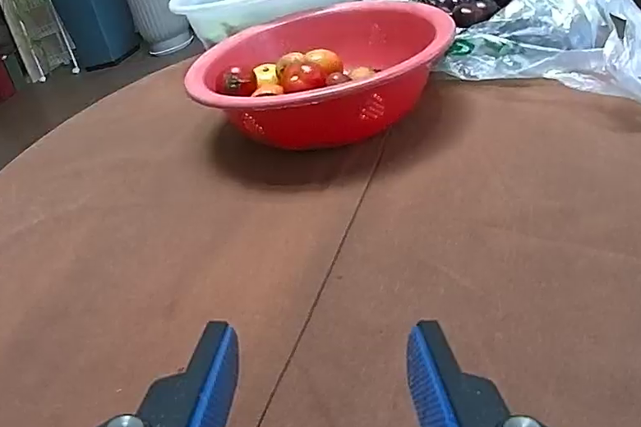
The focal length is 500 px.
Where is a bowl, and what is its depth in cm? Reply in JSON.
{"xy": [402, 40], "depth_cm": 38.5}
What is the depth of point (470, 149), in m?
0.301
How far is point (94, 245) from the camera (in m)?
0.304
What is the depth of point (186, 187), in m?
0.334
